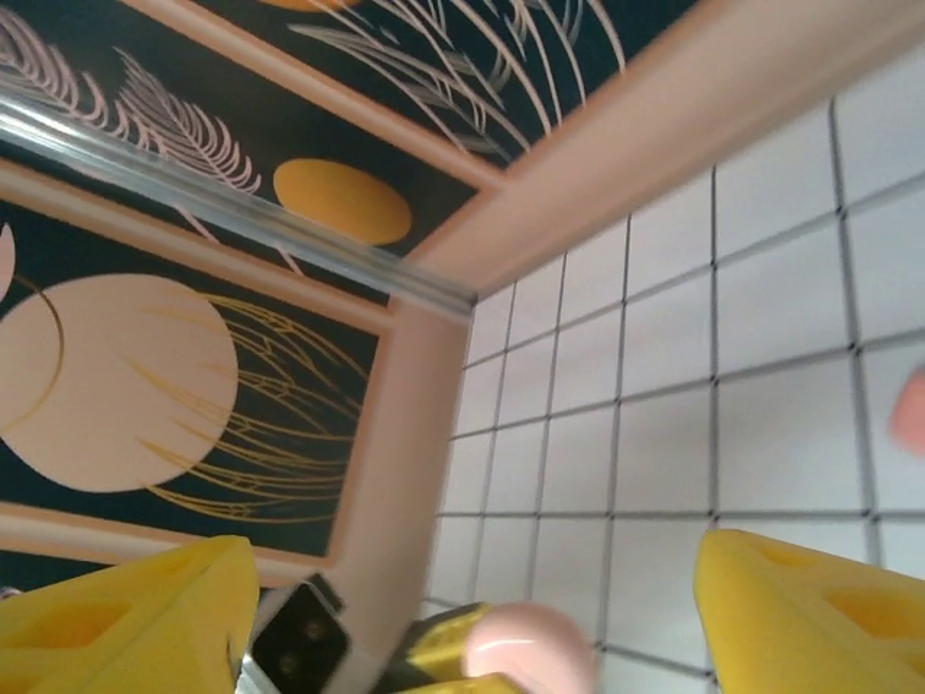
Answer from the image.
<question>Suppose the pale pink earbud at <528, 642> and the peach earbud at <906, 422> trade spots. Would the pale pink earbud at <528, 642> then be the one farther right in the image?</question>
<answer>yes</answer>
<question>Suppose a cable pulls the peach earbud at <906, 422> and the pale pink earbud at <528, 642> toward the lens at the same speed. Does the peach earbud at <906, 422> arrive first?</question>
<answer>no</answer>
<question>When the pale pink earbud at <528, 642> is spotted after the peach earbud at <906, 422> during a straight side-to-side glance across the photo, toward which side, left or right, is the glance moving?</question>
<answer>left</answer>
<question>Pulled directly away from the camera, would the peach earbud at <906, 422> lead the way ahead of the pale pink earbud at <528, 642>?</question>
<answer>yes</answer>
